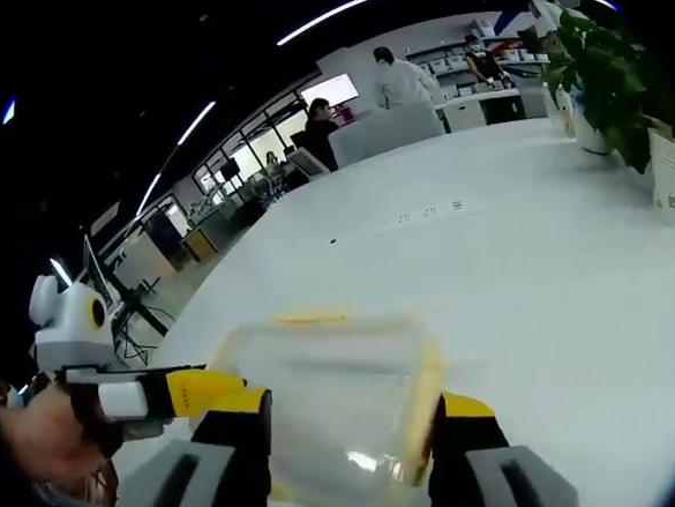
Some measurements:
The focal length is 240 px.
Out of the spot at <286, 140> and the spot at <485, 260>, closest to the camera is the spot at <485, 260>.
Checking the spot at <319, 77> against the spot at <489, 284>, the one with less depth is the spot at <489, 284>.
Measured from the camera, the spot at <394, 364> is 15.7 cm away.
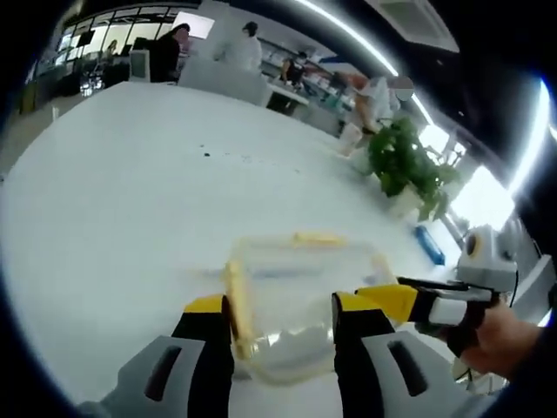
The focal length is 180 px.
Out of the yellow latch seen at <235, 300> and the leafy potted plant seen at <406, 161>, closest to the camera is the yellow latch.
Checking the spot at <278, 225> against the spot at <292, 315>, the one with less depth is the spot at <292, 315>.
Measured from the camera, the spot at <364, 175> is 69.1 cm away.
